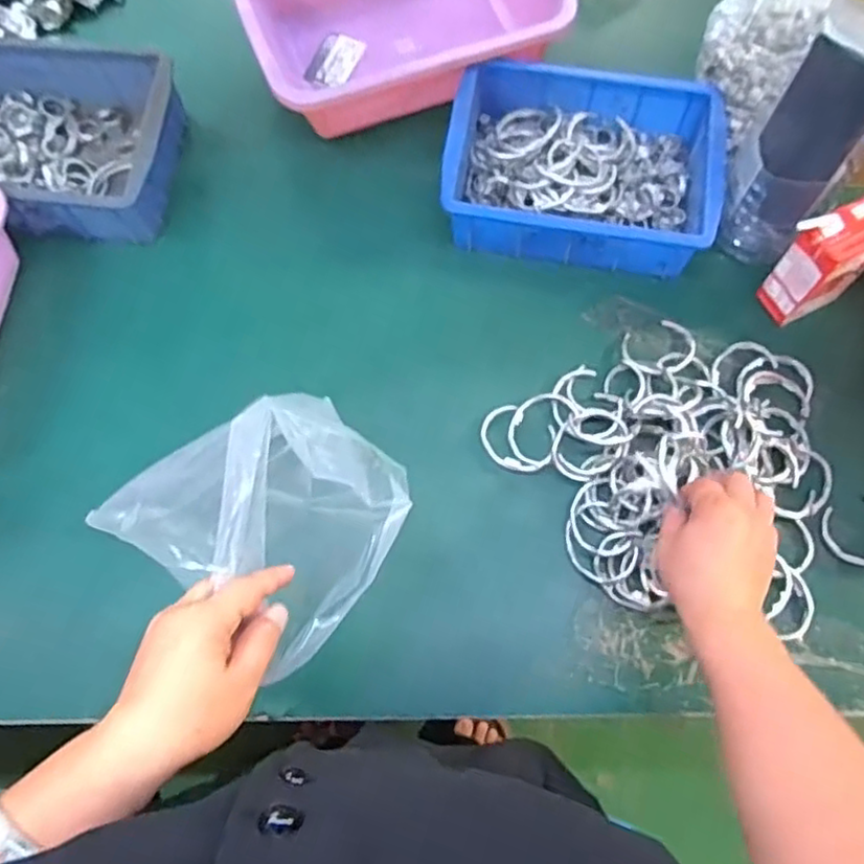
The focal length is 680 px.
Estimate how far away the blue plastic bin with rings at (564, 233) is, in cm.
64.4
